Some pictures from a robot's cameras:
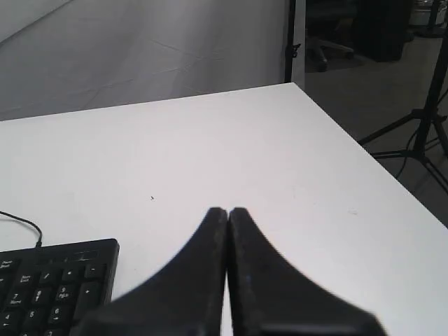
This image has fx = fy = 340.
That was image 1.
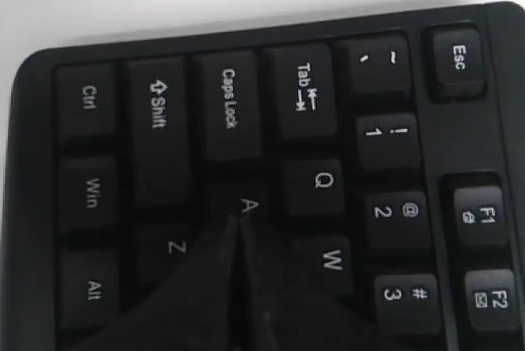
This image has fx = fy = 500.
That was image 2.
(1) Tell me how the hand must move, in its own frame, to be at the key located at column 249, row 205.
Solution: Right: 3 mm, up: 13 mm, forward: 12 mm
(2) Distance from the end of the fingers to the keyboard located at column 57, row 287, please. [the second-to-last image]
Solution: 248 mm
